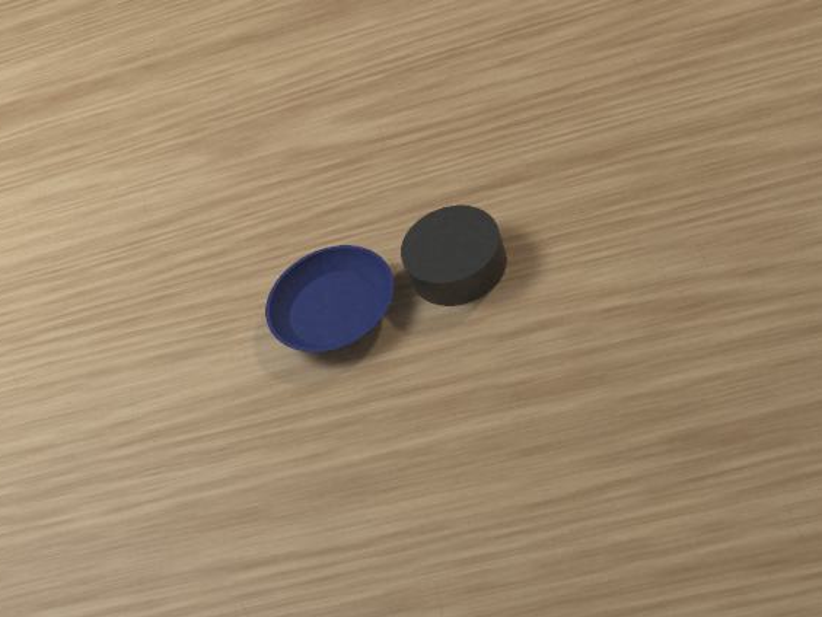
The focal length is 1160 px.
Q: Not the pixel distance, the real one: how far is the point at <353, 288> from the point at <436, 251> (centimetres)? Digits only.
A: 6.1
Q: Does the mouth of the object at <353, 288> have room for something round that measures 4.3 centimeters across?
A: Yes
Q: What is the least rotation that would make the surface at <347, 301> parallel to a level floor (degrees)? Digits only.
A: 0
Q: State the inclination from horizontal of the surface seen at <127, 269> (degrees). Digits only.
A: 0
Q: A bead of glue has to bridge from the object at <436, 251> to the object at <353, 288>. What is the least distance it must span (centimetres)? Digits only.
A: 0.8
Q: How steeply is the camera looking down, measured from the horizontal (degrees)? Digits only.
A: 49
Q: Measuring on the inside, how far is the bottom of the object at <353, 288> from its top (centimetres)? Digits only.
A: 1.0
